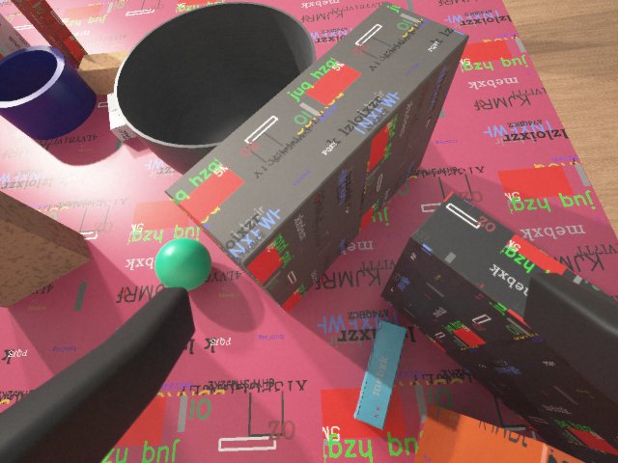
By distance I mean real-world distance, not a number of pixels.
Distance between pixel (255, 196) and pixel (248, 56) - 0.256 metres
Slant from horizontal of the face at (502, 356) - 90°
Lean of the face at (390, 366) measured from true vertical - 90°
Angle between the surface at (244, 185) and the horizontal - 0°
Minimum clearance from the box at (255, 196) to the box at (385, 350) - 0.058 metres
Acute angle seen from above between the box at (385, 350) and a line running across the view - 70°
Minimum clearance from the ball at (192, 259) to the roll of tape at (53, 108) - 0.219 metres
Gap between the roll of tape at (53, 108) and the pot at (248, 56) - 0.104 metres
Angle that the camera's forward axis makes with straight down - 25°
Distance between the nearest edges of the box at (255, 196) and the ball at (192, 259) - 0.017 metres
